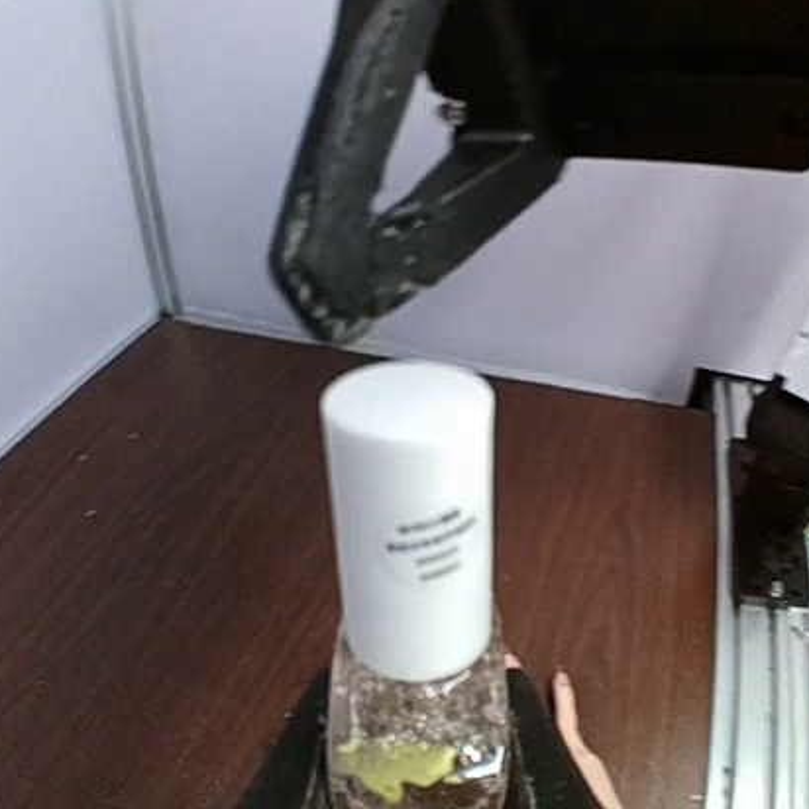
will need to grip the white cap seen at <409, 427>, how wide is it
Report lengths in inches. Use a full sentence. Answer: The physical width of the white cap seen at <409, 427> comes out to 0.6 in.
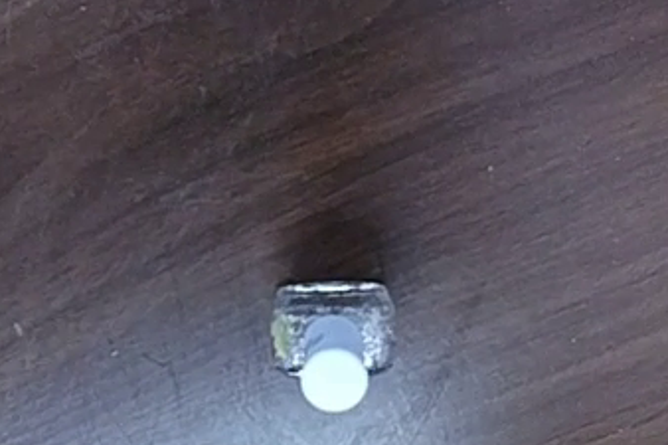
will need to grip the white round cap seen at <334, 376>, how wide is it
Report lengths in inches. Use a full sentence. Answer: The physical width of the white round cap seen at <334, 376> comes out to 0.6 in.
